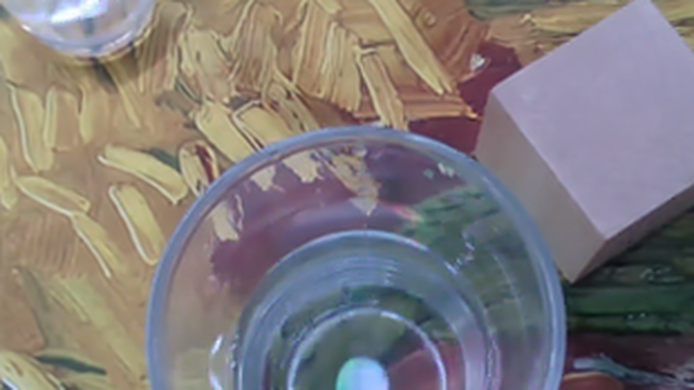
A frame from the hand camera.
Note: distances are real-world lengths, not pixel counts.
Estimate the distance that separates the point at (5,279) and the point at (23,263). 0.008 meters
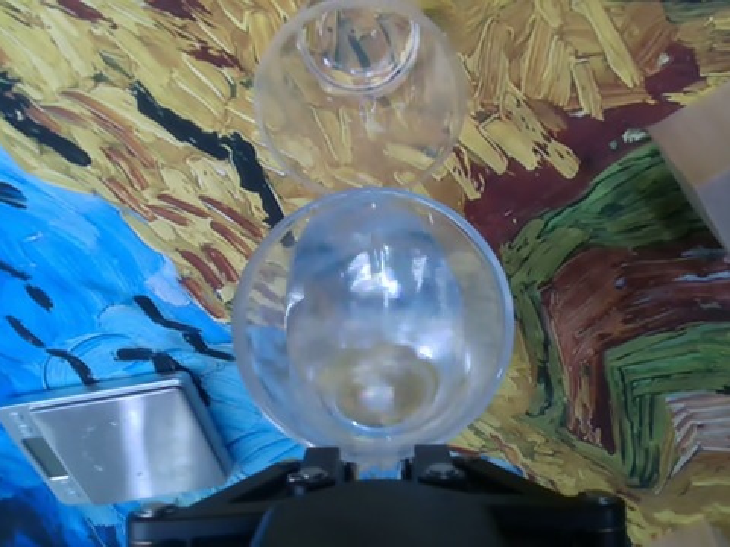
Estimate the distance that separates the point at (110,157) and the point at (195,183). 0.042 meters
